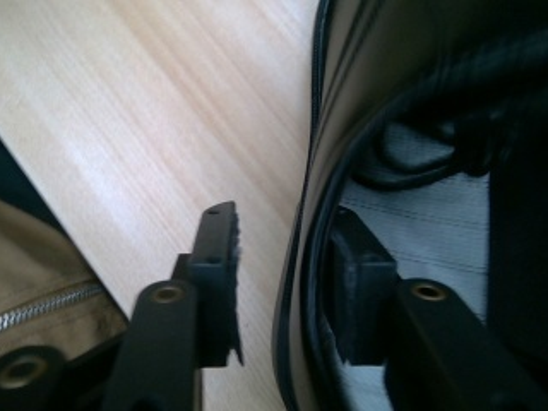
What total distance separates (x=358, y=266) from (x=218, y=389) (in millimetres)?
121

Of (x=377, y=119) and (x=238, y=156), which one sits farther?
(x=238, y=156)

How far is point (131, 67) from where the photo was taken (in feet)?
0.576

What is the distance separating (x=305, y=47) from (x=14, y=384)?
0.167 metres

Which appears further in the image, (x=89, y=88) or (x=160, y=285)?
(x=89, y=88)

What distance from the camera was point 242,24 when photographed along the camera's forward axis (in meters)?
0.176

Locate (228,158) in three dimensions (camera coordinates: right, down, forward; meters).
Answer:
(-0.021, -0.022, 0.171)

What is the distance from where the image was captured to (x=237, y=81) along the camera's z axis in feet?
0.570

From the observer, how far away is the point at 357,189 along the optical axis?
169mm

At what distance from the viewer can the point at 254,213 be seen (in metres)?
0.169

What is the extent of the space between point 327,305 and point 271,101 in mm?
112

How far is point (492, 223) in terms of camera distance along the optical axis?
0.167 m

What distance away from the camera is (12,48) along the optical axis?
0.583 feet

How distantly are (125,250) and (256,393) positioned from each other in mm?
87

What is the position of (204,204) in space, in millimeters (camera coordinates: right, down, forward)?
(-32, 0, 170)

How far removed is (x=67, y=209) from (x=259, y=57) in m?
0.117

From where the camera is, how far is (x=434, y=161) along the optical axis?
16.8cm

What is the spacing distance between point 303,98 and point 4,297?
0.186 metres

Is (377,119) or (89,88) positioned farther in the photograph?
(89,88)

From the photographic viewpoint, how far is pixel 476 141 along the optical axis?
0.168m

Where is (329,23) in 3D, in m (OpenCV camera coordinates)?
(0.025, -0.082, 0.168)
